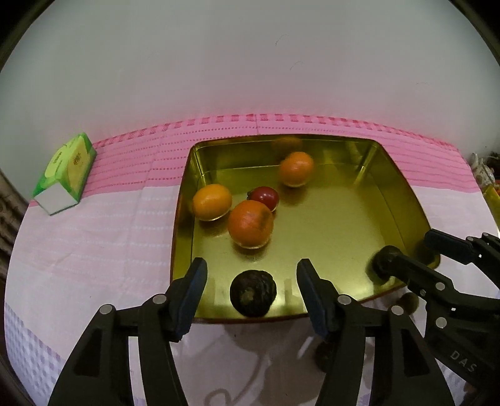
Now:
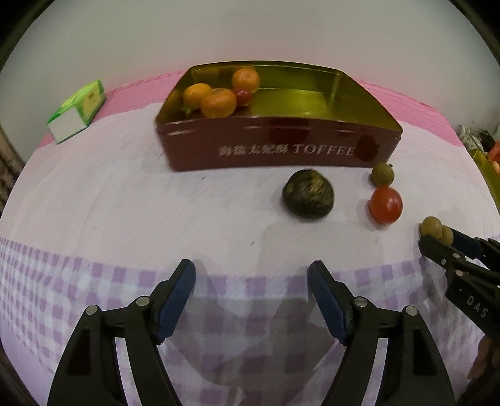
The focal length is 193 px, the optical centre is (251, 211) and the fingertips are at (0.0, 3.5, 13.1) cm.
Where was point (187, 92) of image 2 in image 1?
[198, 199]
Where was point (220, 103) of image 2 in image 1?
[254, 227]
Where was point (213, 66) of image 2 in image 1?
[225, 142]
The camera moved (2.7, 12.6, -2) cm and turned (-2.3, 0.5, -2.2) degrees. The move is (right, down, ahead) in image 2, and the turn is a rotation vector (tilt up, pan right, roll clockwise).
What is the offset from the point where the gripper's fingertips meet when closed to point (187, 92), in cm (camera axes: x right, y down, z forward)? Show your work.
Match in image 1: (198, 199)
Lens distortion: too large to triangulate
Depth ≈ 19.4 cm
Right of the camera ≈ -7.8 cm
Down from the camera ≈ -14.6 cm
From the fingertips = (right, down, depth) − fingertips = (-7.8, -14.6, 19.4) − (0.0, 3.5, 13.1) = (-7.8, -18.1, 6.3) cm
Between the fingers? no
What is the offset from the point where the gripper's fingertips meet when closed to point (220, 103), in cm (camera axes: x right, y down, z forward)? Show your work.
Match in image 1: (254, 227)
Lens distortion: too large to triangulate
Depth ≈ 18.6 cm
Right of the camera ≈ -3.4 cm
Down from the camera ≈ -11.8 cm
From the fingertips = (right, down, depth) − fingertips = (-3.4, -11.8, 18.6) − (0.0, 3.5, 13.1) = (-3.4, -15.3, 5.5) cm
Between the fingers? no
